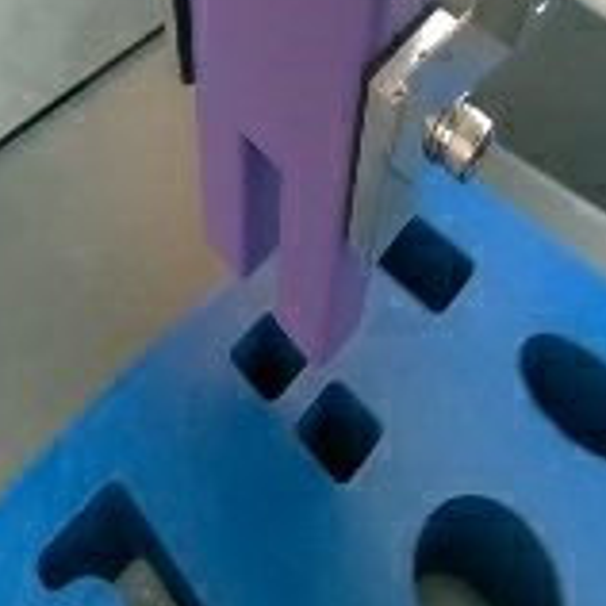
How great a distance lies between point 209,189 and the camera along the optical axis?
182mm

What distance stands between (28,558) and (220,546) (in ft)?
0.193

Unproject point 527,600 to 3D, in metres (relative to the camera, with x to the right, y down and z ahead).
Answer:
(0.072, 0.072, 0.204)

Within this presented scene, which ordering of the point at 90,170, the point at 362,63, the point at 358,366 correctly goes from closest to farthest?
the point at 362,63, the point at 358,366, the point at 90,170

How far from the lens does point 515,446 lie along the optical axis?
20.6cm

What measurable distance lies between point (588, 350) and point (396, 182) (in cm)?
13.4

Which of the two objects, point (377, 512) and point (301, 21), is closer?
point (301, 21)

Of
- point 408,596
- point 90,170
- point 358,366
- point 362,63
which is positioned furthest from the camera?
point 90,170

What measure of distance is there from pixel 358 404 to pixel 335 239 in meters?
0.076

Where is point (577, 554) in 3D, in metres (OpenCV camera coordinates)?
(0.082, 0.056, 0.190)

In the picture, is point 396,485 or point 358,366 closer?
point 396,485

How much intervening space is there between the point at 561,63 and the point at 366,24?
0.249 metres

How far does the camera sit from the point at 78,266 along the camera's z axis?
0.987ft

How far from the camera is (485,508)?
0.658ft

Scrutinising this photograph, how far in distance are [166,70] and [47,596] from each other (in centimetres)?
27.2

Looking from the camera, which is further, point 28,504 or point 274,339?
point 274,339

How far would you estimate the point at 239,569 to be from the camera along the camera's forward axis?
18.3cm

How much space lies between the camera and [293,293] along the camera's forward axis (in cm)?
17.5

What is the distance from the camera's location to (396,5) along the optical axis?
107mm

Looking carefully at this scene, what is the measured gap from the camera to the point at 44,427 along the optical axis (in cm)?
25.7

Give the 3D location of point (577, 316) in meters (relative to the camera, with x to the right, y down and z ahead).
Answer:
(0.102, 0.003, 0.232)

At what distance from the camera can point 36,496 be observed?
0.190 meters

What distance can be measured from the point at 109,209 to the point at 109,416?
0.459ft
